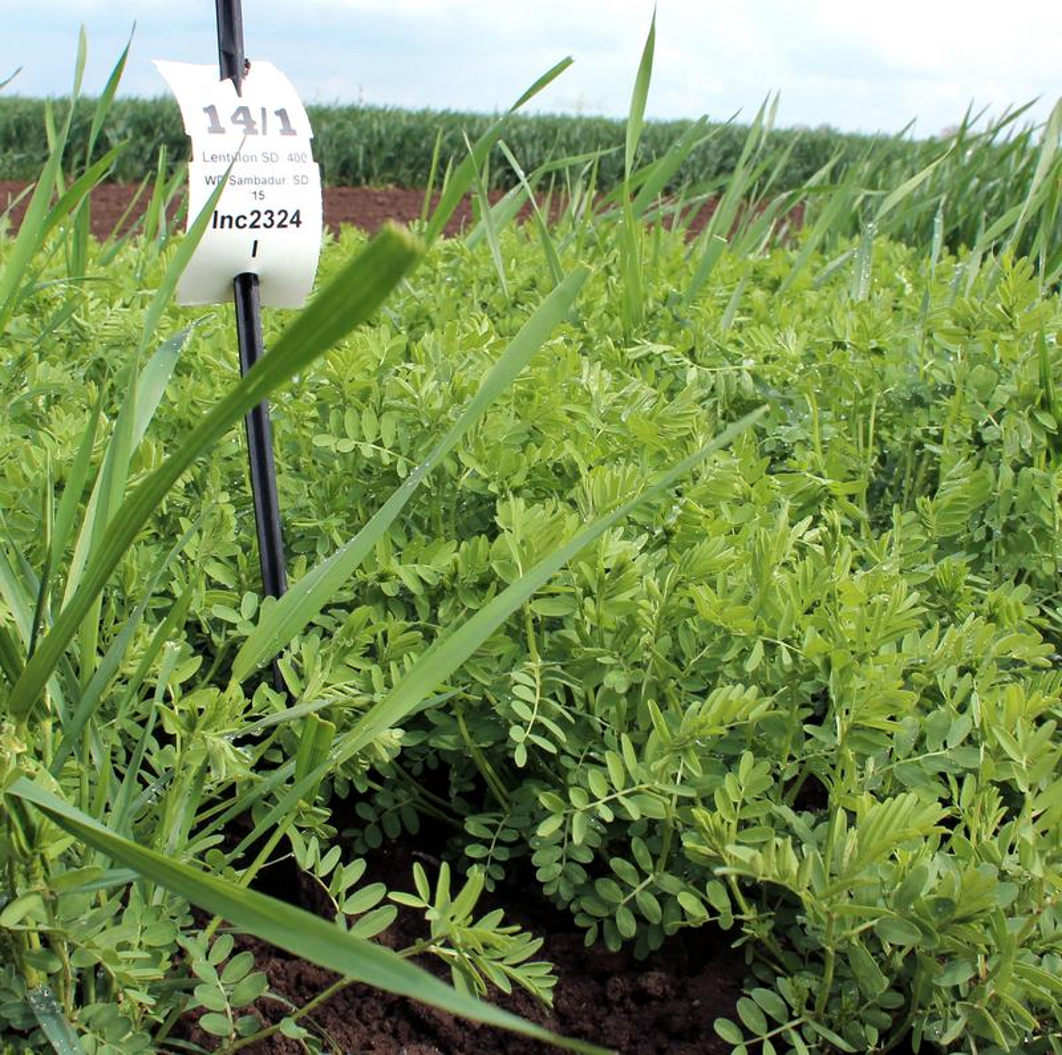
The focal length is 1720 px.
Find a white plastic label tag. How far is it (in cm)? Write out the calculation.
Location: (254, 187)
Endpoints: (217, 68), (267, 304)
Apparent span = √((267 - 217)² + (304 - 68)²) = 241 px
True span ≈ 11.6 cm
Distance = focal length × true span / apparent span = 1720 × 11.6 / 241 = 82.8 cm
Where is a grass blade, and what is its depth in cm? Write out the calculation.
Location: (217, 422)
Endpoints: (9, 705), (400, 231)
Apparent span = √((400 - 9)² + (705 - 231)²) = 614 px
True span ≈ 18.1 cm
Distance = focal length × true span / apparent span = 1720 × 18.1 / 614 = 50.7 cm
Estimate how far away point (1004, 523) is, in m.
1.008
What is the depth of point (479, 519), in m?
0.947
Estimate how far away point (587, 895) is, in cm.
79.4
